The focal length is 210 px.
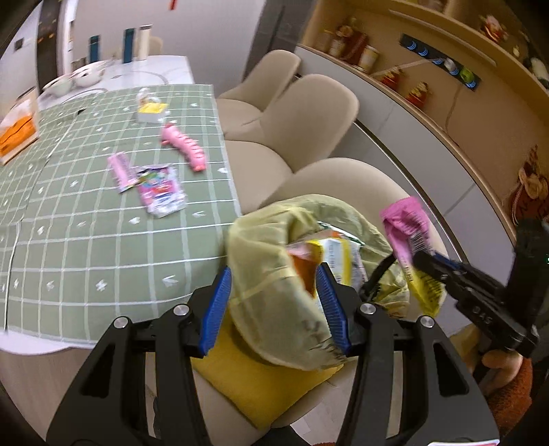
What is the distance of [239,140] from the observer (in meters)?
1.035

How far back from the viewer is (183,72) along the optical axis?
2.183 feet

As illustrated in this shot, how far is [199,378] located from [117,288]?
0.356 meters

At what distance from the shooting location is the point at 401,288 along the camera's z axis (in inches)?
10.08

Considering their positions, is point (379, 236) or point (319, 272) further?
point (379, 236)

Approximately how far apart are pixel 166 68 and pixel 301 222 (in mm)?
953

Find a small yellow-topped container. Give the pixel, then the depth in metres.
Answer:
(151, 109), 0.387 metres

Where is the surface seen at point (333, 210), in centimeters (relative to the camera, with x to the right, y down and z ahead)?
(9.4, -1.4, 31.7)

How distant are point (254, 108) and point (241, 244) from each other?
1292 millimetres

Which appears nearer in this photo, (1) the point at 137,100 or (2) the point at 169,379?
(2) the point at 169,379

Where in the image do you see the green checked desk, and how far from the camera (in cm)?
(103,247), 21.9 cm

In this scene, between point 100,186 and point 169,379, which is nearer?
point 169,379

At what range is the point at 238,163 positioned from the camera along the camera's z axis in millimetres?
919

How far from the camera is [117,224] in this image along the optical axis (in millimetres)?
246

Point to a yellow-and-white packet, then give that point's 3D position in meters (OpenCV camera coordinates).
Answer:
(335, 254), at (0.072, 0.041, 0.234)

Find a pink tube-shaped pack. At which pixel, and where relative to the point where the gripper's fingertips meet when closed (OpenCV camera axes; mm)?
(185,146), offset (-161, -170, 221)

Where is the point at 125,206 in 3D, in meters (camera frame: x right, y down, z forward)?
(-0.226, -0.020, 0.266)

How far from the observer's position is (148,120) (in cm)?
39.6

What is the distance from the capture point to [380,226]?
0.317 meters

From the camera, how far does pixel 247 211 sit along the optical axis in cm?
78.7

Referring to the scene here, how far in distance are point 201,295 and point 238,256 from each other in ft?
0.523
